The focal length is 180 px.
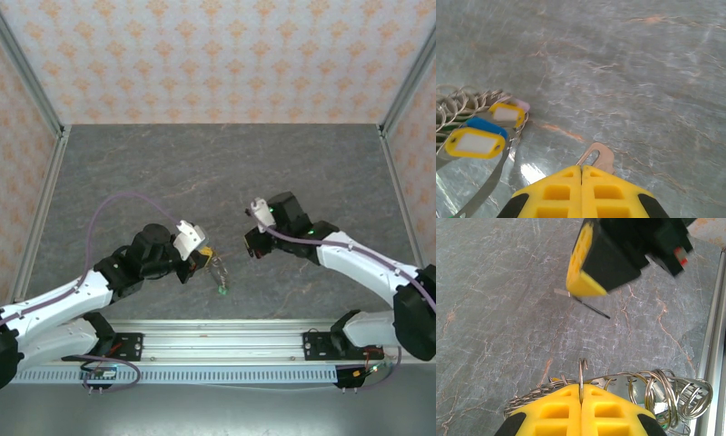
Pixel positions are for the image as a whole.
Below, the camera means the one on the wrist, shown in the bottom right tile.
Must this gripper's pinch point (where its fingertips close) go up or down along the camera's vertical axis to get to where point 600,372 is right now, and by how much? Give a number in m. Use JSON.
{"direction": "down", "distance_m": 0.028}

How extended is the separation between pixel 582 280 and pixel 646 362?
0.174m

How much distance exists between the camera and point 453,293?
295mm

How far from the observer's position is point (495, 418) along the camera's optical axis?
20.2cm

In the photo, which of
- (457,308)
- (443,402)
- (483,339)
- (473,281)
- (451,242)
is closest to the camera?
(443,402)

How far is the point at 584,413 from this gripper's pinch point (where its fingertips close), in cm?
3.0

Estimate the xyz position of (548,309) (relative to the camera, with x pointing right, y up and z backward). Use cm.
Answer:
(-5.0, 2.9, -29.8)

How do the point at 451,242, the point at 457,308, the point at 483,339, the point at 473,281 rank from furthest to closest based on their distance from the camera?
the point at 451,242 > the point at 473,281 > the point at 457,308 > the point at 483,339

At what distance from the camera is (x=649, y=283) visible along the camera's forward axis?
36.6 cm

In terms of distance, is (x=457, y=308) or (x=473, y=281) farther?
(x=473, y=281)

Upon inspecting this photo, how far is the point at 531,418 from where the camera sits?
0.061 meters

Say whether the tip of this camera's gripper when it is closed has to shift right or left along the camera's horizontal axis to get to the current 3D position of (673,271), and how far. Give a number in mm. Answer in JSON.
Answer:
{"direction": "right", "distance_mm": 72}

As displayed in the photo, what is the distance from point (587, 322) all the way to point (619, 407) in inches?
8.95

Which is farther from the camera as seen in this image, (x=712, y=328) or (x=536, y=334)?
(x=712, y=328)

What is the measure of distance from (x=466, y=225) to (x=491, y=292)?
0.753 feet

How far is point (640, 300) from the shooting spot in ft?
1.102

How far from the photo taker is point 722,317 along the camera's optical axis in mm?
335

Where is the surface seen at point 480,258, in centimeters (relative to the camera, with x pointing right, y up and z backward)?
(-19.6, 13.7, -35.1)

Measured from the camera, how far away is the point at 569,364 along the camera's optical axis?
0.250 metres

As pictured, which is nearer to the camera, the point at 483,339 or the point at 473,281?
the point at 483,339

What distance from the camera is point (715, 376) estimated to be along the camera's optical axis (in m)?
0.267

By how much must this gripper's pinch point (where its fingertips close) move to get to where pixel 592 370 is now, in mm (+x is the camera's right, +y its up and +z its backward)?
(17, -25, -155)

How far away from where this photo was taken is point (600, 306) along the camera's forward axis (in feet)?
1.035

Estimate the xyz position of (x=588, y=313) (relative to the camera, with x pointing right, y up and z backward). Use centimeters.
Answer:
(1.7, 2.3, -30.4)

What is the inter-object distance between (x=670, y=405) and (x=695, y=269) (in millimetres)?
430

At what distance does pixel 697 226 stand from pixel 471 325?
25.94 inches

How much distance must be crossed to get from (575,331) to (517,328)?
89 mm
